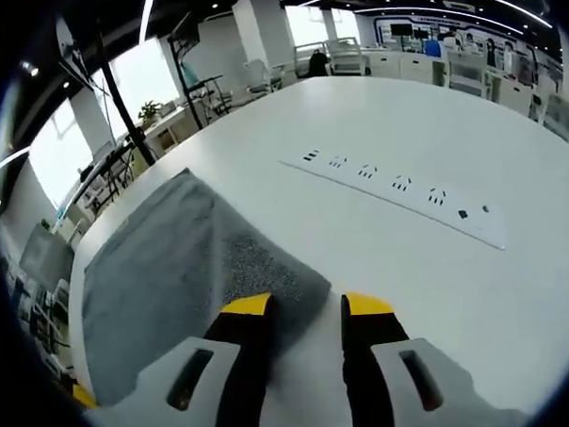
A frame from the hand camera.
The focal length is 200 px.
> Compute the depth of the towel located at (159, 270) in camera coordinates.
around 19.4 centimeters
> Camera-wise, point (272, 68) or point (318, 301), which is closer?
point (318, 301)
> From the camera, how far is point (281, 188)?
around 23.1 centimeters
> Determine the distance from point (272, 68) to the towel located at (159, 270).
around 384.9 centimeters
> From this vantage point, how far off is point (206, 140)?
around 46.6 centimeters
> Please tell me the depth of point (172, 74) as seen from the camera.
around 303.8 centimeters
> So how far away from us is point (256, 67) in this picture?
around 254.6 centimeters
